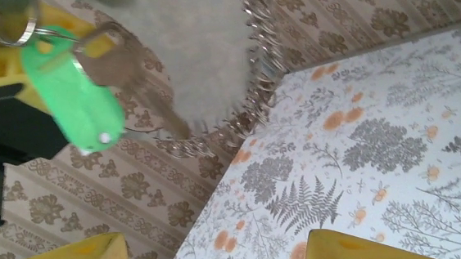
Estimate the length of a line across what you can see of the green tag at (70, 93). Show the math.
Real size ≈ 1.8 cm
Endpoints: (48, 107), (91, 81)
Size in the image = √((91 - 48)² + (107 - 81)²) = 50 px
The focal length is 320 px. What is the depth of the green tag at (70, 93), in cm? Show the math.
Depth = focal length × real size / size in the image = 320 × 1.8 / 50 = 11.5 cm
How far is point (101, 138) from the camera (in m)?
0.117
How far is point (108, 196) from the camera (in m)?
0.739
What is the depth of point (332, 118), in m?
0.562
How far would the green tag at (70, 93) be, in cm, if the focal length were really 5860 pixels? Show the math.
Depth = focal length × real size / size in the image = 5860 × 1.8 / 50 = 211.0 cm
